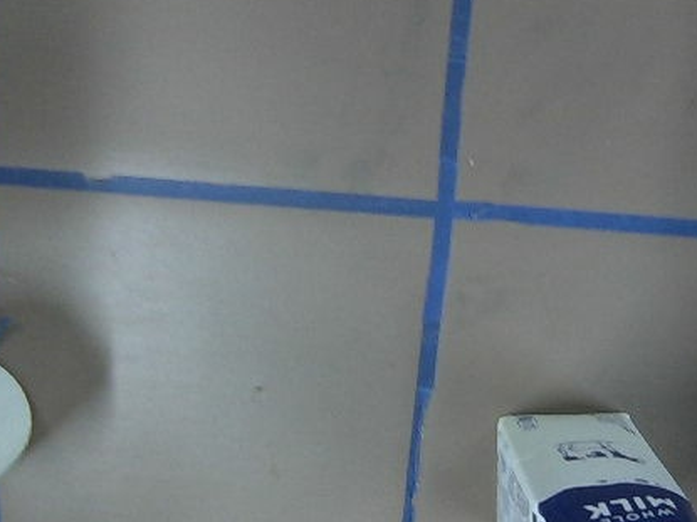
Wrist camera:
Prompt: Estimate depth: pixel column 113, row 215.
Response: 427 mm

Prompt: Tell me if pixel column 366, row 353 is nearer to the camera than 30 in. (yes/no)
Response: Yes

